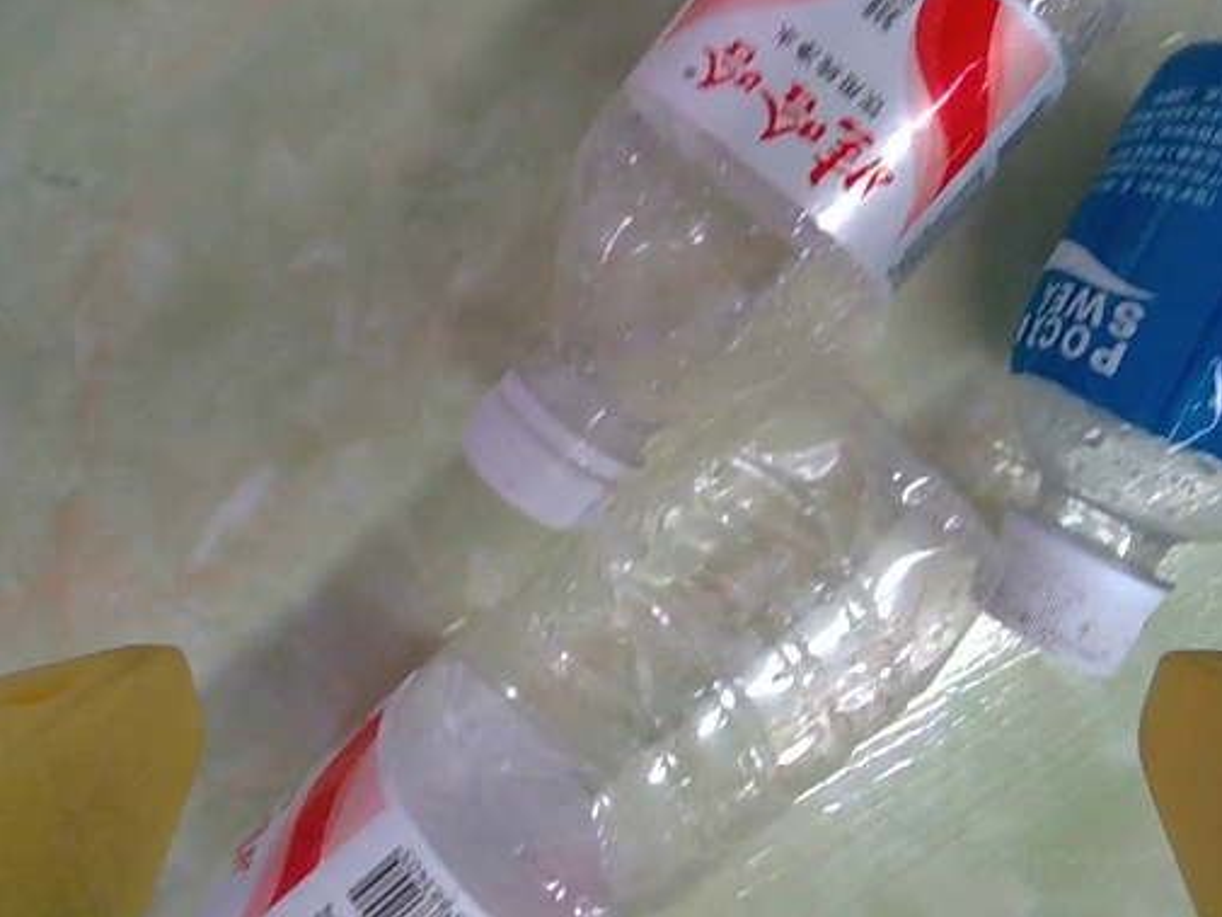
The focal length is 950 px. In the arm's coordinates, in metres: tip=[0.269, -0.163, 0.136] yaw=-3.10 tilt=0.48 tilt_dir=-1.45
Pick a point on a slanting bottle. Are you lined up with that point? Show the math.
Slanting bottle: pixel (555, 734)
Spot straight below the gripper: (689, 461)
Gap right in the image: about -0.023 m
Gap up in the image: about -0.043 m
Image right, in the arm's axes = (cos(yaw), sin(yaw)) = (cos(-3.10), sin(-3.10)) = (-0.999, -0.042)
Image up, in the arm's axes = (-sin(yaw), cos(yaw)) = (0.042, -0.999)
Move = gap right * image right + gap up * image up = -0.023 * (-0.999, -0.042) + (-0.043) * (0.042, -0.999) = (0.021, 0.044) m
Target = tip + move = (0.269, -0.163) + (0.021, 0.044) = (0.290, -0.119) m
Distance to move = sqrt(0.021^2 + 0.044^2) = 0.049 m
Lined up (within 0.02 m)? 0.049 >= 0.02, so no
